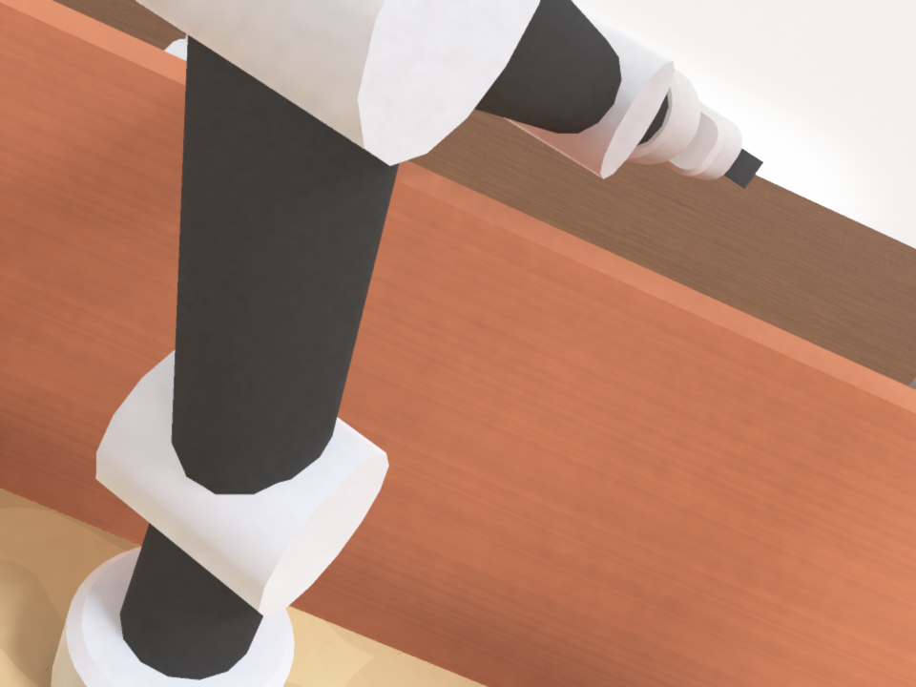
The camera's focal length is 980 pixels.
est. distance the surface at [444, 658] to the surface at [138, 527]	14.8 centimetres
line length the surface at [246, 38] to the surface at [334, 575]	31.6 centimetres
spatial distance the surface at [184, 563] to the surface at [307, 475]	5.2 centimetres
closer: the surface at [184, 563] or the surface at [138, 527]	The surface at [184, 563]
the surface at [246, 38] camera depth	15.3 centimetres
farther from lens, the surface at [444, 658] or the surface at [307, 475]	The surface at [444, 658]
